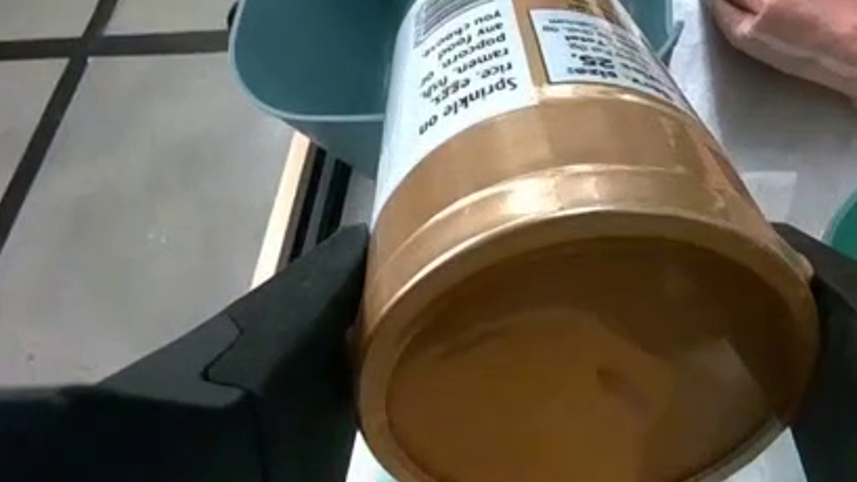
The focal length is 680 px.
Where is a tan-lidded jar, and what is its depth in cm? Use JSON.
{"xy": [587, 346], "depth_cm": 8.4}
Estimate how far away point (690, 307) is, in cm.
8.1
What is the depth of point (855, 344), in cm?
7.4
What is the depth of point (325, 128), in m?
0.268
